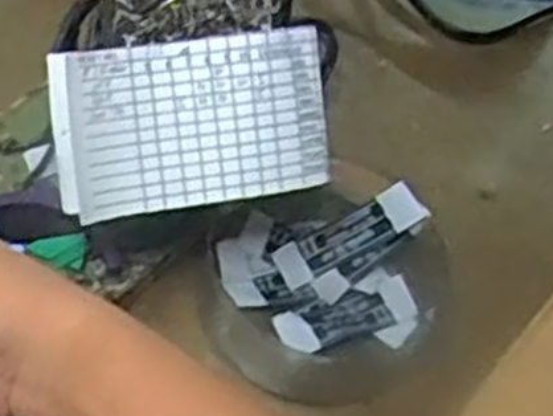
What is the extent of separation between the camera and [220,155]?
0.382m

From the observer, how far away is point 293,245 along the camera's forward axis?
449 millimetres

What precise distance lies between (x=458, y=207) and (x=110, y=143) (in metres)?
0.208

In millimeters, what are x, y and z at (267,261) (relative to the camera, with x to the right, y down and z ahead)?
(-4, 23, 449)

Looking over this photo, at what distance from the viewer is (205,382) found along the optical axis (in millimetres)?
310

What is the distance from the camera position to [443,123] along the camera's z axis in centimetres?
54.6

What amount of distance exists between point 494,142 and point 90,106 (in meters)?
0.256

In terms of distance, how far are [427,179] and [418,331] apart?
3.79 inches

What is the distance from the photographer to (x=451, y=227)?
0.504 metres

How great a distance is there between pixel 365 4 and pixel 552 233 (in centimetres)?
16.6

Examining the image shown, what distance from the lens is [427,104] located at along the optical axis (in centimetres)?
55.0

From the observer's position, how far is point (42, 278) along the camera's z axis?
0.991 ft

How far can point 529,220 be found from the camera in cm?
51.5

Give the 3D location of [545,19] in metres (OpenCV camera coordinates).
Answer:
(0.150, -0.107, 0.602)

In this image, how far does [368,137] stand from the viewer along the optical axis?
0.527m

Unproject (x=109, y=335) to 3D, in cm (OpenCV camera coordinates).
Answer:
(-4.9, 3.7, 29.9)
